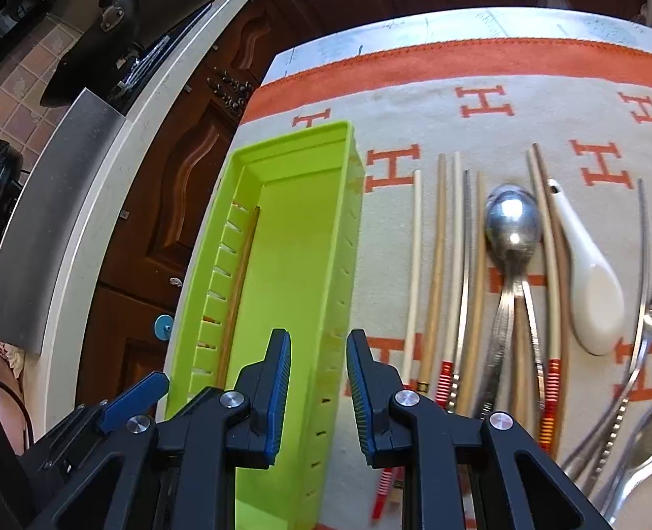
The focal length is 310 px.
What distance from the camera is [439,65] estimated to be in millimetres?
261

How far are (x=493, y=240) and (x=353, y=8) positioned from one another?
32.22 inches

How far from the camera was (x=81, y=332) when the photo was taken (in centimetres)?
26.3

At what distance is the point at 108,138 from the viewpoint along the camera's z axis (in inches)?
13.42

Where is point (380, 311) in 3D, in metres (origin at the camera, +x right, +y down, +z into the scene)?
(0.036, 0.031, 0.203)

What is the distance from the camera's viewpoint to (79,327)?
0.858 feet

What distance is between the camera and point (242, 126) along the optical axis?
364mm

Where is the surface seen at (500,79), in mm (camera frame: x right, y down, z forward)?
(167, -174, 222)

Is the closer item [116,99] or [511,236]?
[511,236]

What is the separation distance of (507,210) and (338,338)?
0.14 metres

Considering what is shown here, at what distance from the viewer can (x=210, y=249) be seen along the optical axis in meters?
0.24

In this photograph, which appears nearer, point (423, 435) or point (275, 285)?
point (423, 435)

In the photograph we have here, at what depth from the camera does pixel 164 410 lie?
25.3cm

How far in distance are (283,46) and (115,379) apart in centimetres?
82.4

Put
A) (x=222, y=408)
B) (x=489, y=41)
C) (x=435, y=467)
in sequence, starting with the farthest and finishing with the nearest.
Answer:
(x=489, y=41), (x=222, y=408), (x=435, y=467)

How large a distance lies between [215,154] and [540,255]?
1.648ft

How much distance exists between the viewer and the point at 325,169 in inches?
10.36

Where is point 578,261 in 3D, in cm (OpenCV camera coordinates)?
(15.0, -0.2, 14.1)

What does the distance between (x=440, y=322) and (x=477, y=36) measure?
0.33m

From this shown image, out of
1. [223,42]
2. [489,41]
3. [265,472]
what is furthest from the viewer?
[223,42]

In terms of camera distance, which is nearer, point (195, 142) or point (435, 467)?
point (435, 467)

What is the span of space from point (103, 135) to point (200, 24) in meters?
0.33

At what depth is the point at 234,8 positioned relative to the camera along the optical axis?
1.558 ft
